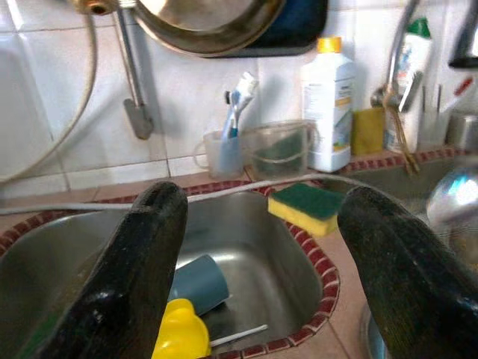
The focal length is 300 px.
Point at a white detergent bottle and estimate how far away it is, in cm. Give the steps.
Location: (326, 78)
Opposite edges: (327, 37), (327, 171)
Size in pixels = 171 - 37 = 134 px
True size ≈ 22.1 cm
Depth = focal length × true size / size in pixels = 300 × 22.1 / 134 = 49.5 cm
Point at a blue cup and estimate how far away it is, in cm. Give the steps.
Location: (199, 280)
Opposite edges: (184, 265), (208, 310)
Size in pixels = √((208 - 184)² + (310 - 265)²) = 51 px
True size ≈ 7.4 cm
Depth = focal length × true size / size in pixels = 300 × 7.4 / 51 = 43.5 cm
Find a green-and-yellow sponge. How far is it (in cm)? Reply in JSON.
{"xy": [306, 206], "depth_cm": 38.5}
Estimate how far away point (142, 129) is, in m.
0.47
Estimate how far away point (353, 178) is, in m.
0.56
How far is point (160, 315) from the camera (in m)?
0.08
